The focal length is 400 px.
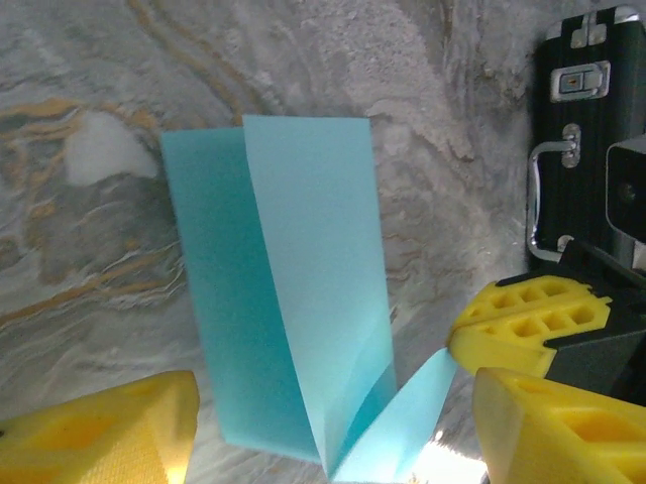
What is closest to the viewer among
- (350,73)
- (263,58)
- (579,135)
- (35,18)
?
(35,18)

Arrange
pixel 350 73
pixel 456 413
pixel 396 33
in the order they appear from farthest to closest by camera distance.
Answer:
pixel 456 413
pixel 396 33
pixel 350 73

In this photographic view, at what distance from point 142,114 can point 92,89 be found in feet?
0.042

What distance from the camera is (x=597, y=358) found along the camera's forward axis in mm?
151

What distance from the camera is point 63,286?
94 millimetres

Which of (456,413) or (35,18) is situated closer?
(35,18)

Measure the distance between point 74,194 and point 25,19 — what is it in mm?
38

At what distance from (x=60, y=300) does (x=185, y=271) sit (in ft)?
0.106

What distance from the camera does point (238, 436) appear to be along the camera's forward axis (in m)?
0.124

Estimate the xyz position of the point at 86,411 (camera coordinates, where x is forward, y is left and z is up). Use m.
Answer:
(0.072, 0.044, -0.031)

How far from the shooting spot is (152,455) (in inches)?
2.86

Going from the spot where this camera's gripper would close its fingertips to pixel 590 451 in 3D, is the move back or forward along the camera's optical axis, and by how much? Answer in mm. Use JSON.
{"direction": "back", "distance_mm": 35}

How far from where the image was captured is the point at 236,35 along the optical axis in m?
0.123

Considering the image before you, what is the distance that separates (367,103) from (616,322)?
13.5 cm

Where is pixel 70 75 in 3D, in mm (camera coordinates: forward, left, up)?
(91, 60, 39)

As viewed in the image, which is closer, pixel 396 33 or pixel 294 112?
pixel 294 112

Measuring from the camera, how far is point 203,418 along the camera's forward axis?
0.415 ft

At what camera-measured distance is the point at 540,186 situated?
350 mm

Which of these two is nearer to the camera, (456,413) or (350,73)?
(350,73)

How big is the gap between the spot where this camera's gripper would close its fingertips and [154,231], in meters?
0.064

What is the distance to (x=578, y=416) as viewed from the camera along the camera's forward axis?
7.0 cm

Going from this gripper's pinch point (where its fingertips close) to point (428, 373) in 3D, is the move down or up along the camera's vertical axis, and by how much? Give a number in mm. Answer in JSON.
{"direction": "down", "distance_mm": 20}

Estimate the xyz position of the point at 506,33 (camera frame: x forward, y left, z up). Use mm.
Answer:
(288, -131, 153)

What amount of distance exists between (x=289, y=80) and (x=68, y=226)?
86 mm

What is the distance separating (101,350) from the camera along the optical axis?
10.1 cm

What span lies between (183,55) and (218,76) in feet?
0.039

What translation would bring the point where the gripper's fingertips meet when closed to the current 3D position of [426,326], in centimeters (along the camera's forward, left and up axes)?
(14.2, -5.7, -1.5)
